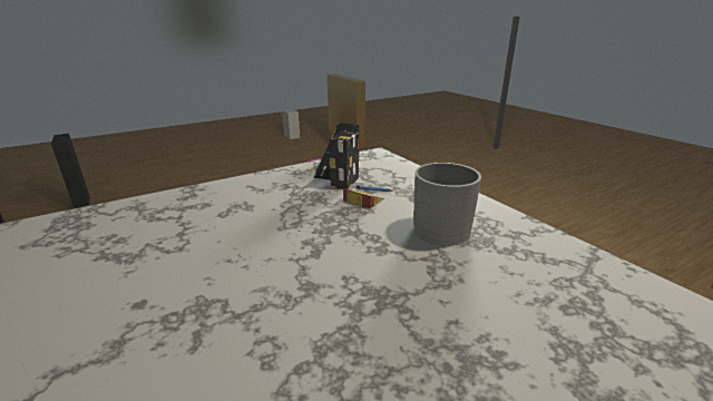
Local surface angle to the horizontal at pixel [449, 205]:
89°
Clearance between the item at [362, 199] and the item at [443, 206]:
0.10 m
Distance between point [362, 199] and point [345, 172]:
0.10 m
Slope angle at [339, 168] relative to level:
90°
